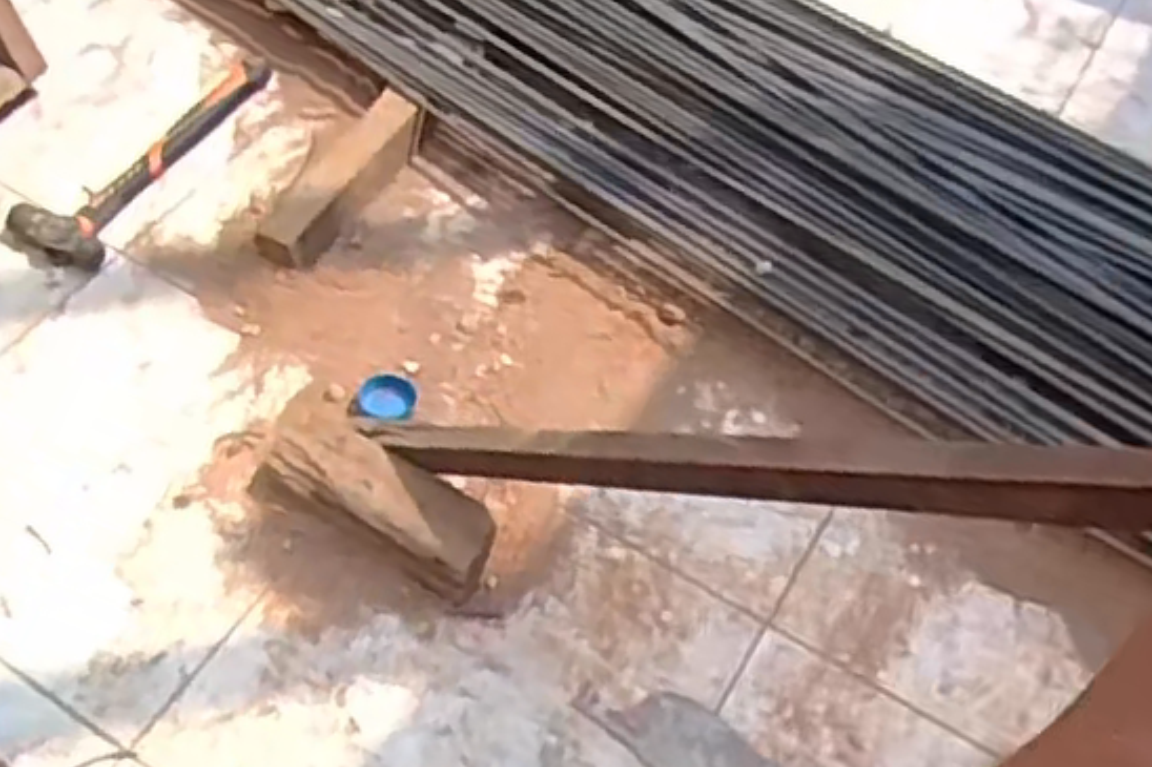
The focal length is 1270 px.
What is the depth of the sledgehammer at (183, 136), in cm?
140.4
